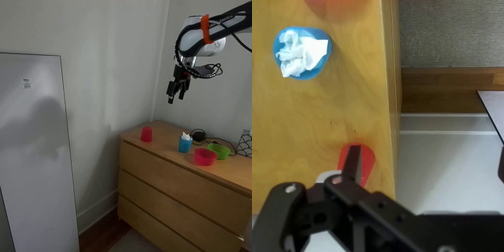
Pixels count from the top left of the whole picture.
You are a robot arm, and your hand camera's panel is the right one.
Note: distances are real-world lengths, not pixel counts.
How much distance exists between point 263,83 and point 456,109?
3.317 feet

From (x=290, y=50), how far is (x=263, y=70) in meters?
0.13

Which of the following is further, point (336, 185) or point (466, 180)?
point (466, 180)

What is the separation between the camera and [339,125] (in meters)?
0.52

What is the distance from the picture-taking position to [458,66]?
1.20 m

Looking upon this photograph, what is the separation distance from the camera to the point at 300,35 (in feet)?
1.19

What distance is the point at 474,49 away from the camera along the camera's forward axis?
1154mm

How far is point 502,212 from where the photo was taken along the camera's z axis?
0.74m

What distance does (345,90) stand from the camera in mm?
483

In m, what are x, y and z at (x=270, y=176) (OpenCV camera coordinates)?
(-0.252, 0.118, 0.607)

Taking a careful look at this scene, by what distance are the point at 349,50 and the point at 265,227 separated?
15.64 inches

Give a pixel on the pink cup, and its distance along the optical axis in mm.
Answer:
[368, 160], 514 mm

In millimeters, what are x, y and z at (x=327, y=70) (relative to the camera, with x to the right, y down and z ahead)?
(-93, -101, 469)

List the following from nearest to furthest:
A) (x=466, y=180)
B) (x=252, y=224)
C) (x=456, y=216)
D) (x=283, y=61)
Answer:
1. (x=456, y=216)
2. (x=283, y=61)
3. (x=252, y=224)
4. (x=466, y=180)

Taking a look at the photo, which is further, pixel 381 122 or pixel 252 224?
pixel 252 224

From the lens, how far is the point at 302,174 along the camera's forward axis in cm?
59.4

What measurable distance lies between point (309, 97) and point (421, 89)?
0.85 metres

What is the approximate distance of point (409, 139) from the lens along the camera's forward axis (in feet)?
3.68
